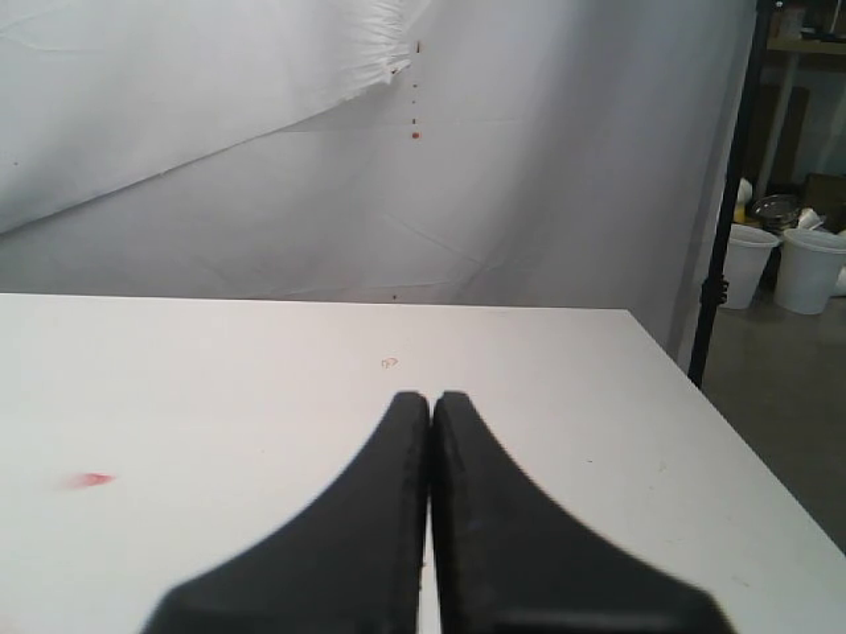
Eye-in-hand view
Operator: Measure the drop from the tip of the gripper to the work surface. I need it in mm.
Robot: 220 millimeters
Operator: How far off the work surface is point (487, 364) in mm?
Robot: 0 millimeters
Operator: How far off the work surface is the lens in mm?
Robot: 297 millimeters
